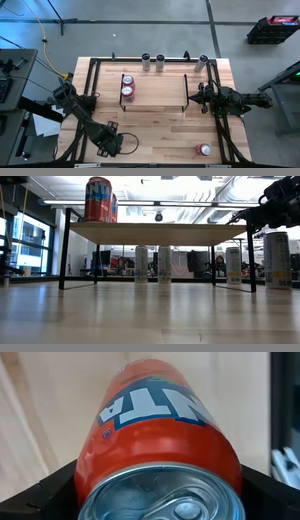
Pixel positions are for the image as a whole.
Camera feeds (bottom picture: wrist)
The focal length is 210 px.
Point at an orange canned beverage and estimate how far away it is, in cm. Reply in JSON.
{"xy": [160, 435], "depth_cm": 6.8}
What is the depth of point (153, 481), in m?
0.071
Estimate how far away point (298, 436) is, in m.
0.220
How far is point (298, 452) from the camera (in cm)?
22.7
